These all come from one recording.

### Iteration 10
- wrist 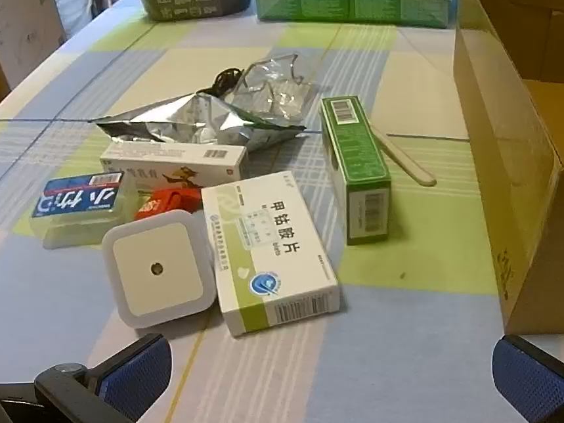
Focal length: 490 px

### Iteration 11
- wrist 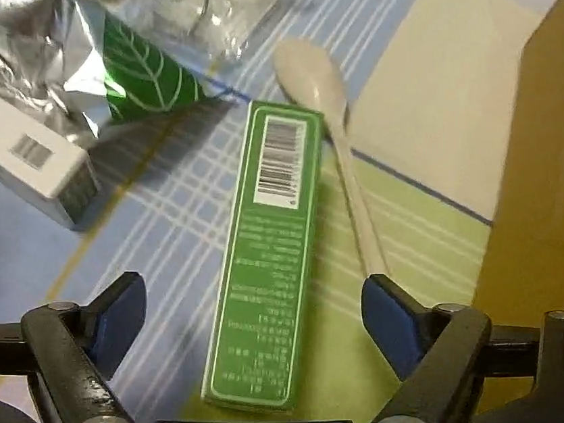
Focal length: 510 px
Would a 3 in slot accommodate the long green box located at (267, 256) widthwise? yes
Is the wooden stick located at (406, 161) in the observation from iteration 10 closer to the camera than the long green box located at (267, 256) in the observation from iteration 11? no
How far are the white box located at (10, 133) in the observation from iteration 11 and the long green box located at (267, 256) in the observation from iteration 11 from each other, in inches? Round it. about 5 in
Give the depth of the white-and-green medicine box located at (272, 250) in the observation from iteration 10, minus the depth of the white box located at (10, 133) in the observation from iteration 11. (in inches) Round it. 4 in
